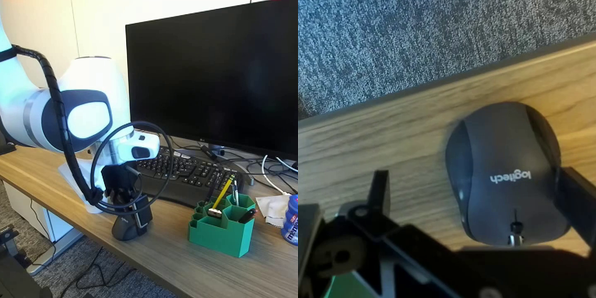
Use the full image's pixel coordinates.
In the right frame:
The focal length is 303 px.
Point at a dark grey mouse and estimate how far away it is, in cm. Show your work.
Location: (506, 161)
Opposite edges: (450, 181), (559, 167)
Apparent size = sqrt((559 - 450)^2 + (181 - 167)^2) = 110 px
Real size: about 5.9 cm
Depth = focal length * real size / apparent size = 303 * 5.9 / 110 = 16.3 cm
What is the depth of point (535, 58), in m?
0.173
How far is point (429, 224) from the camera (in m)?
0.224
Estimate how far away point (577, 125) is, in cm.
18.5
